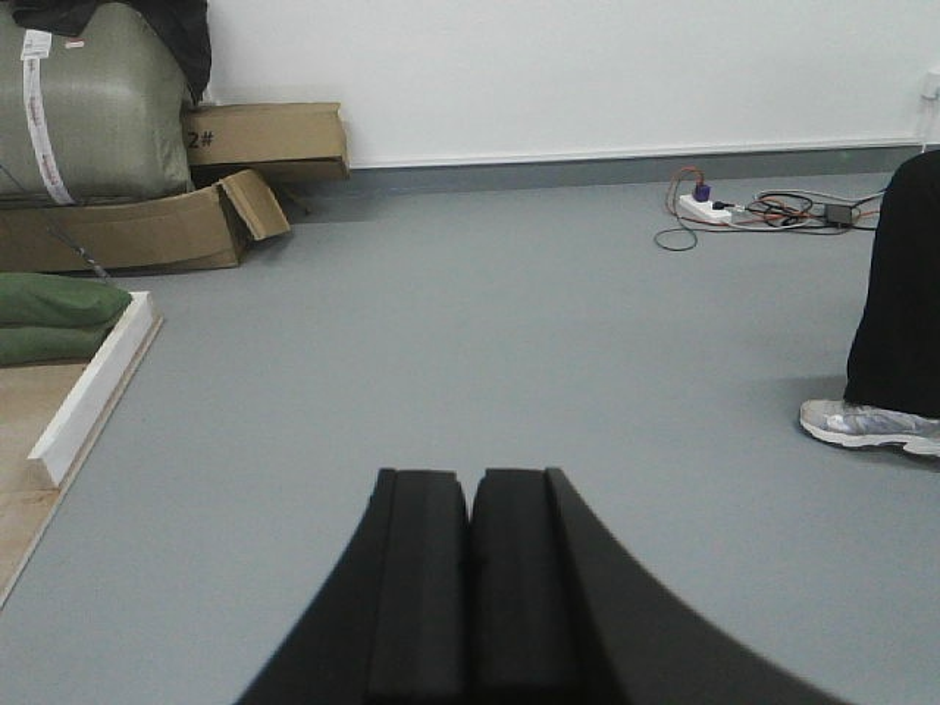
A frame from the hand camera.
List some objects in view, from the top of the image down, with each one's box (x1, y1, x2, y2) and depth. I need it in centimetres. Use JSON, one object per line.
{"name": "large green wrapped bundle", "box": [0, 1, 191, 207], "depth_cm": 199.6}
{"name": "brown cardboard box", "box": [184, 103, 350, 184], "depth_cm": 232.2}
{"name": "black cloth", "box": [845, 151, 940, 417], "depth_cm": 137.5}
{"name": "brown cardboard box", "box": [0, 170, 289, 272], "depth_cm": 215.6}
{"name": "white power strip", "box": [677, 194, 731, 225], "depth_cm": 251.5}
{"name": "black power adapter", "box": [824, 204, 856, 228], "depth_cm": 243.6}
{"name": "large green wrapped bundle", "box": [0, 272, 132, 366], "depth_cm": 172.6}
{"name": "green fabric cushion", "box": [0, 273, 131, 328], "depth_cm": 171.2}
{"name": "wooden board", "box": [0, 292, 162, 610], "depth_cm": 159.8}
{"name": "white sneaker", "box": [799, 400, 940, 457], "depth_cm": 145.2}

